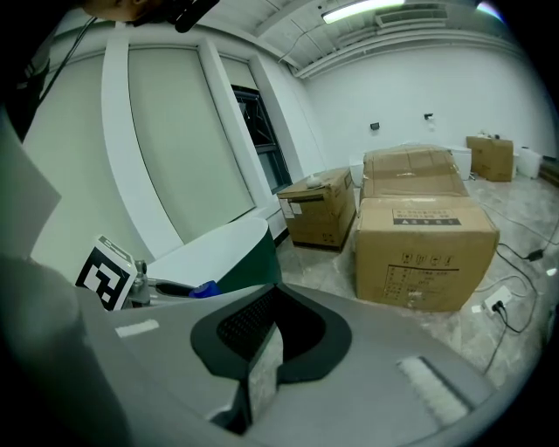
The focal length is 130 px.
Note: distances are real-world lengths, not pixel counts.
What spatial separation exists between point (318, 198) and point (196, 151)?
40.60 inches

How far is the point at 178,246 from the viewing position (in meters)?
0.71

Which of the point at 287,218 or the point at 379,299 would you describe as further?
the point at 287,218

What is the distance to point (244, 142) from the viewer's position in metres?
1.07

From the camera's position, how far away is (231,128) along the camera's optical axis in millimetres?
1050

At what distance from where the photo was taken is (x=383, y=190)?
0.56 metres

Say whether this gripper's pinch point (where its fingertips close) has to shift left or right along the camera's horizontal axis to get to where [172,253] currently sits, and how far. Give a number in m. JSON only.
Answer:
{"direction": "left", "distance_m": 0.615}

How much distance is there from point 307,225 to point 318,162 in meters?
1.57

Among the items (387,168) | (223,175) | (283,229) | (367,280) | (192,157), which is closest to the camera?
(367,280)

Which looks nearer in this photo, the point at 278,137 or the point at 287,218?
the point at 287,218

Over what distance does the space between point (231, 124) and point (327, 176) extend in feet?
3.23

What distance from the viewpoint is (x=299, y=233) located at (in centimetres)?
111.0

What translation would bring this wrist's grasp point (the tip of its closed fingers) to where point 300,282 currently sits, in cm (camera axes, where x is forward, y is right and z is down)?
(73.2, 15.3, 36.6)

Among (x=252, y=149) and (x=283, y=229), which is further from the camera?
(x=283, y=229)

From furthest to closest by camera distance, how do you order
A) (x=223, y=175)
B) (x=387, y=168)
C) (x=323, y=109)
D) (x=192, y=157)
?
1. (x=323, y=109)
2. (x=223, y=175)
3. (x=192, y=157)
4. (x=387, y=168)

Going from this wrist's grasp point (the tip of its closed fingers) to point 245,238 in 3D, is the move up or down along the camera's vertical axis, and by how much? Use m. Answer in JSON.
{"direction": "down", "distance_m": 0.056}

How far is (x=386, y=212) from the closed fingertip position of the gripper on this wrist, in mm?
547

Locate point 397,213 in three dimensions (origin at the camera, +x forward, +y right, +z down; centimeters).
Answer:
(39.9, 45.0, -2.6)

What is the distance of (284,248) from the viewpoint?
1.28 metres

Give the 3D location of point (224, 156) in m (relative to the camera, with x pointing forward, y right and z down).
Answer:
(1.109, -0.502, -0.589)

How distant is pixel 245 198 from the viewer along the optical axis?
129.5cm

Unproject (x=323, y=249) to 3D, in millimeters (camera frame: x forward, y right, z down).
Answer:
(1030, 367, 235)

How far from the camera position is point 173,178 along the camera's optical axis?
2.663 ft

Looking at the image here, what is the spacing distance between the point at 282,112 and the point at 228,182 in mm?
1236

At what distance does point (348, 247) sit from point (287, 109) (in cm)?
192.3

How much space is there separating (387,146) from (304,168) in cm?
178.2

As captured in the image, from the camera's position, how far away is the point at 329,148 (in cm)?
250.8
